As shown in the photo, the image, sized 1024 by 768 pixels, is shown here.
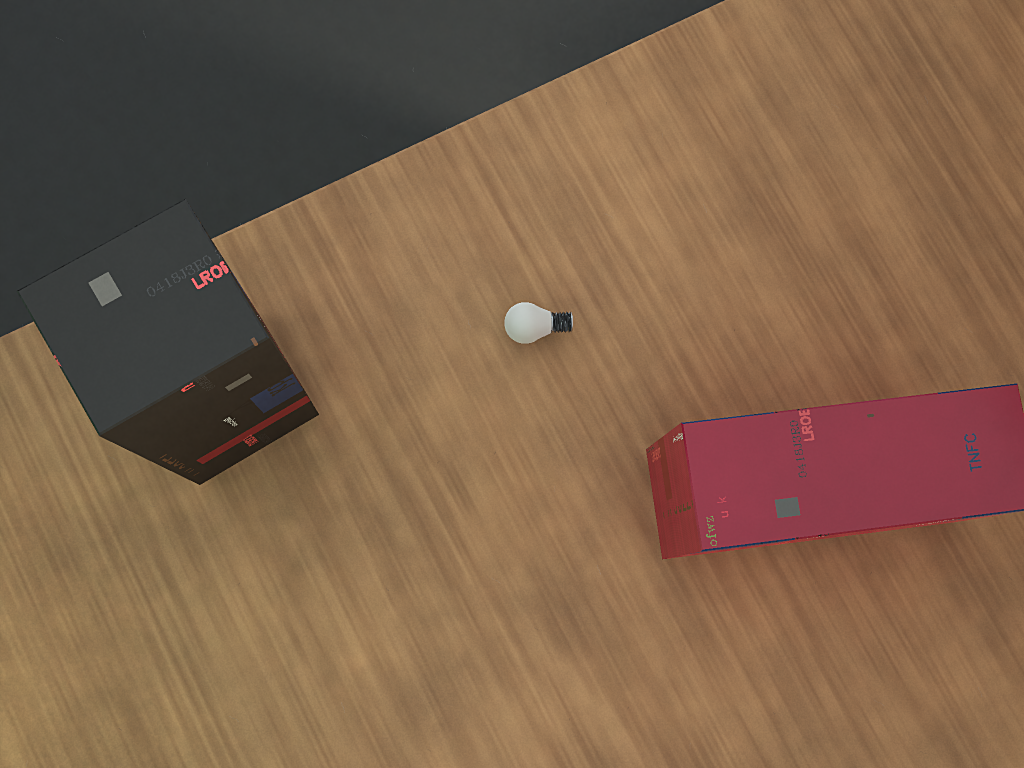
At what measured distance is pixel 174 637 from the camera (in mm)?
602

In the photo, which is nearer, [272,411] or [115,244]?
[115,244]

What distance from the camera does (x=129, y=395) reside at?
43.8 cm

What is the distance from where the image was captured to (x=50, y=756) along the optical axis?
23.12 inches

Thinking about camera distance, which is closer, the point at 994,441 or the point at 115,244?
the point at 115,244

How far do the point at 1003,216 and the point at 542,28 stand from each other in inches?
37.70

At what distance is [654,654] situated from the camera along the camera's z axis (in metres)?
0.615

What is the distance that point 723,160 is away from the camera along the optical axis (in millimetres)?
670

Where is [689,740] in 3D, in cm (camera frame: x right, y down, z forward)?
(9.4, 18.8, 60.7)

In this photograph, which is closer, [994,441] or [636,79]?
[994,441]

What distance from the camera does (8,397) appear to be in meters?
0.620

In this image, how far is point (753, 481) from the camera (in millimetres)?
537

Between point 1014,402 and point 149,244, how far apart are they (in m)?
0.401

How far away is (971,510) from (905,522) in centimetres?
3.3

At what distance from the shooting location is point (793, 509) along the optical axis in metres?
0.536

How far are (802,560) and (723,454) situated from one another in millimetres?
125

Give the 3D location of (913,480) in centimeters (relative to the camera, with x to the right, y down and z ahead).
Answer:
(18.9, 4.5, 54.2)
